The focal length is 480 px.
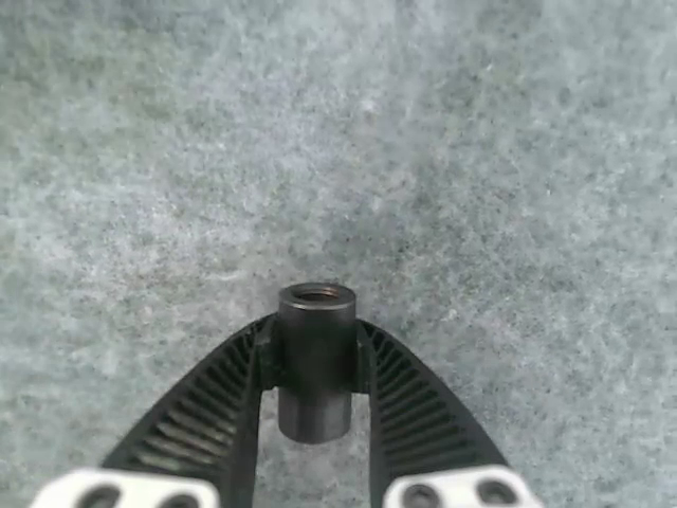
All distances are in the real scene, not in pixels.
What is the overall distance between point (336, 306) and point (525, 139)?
7.7 centimetres

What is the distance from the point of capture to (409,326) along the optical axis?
0.142m

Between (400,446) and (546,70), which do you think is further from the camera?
(546,70)

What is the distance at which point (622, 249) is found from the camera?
147 millimetres

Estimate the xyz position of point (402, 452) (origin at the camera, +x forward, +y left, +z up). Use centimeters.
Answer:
(8.3, -1.2, -3.5)

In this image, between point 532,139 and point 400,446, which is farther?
point 532,139

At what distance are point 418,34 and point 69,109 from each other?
0.098 meters

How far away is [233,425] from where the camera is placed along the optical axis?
0.291ft

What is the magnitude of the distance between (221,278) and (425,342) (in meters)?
0.063

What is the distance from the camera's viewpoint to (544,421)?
149 mm

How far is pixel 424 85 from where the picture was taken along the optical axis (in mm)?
137

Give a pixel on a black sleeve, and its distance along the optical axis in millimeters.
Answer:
(315, 365), 115 millimeters

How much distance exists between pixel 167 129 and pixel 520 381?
12.7 cm

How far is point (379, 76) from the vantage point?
13.5 centimetres

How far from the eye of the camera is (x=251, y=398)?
10.0 cm

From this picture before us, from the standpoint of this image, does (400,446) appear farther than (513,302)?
No

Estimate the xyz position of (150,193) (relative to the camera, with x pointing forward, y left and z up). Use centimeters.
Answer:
(13.2, 5.1, 1.6)

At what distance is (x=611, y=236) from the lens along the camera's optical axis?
146 millimetres
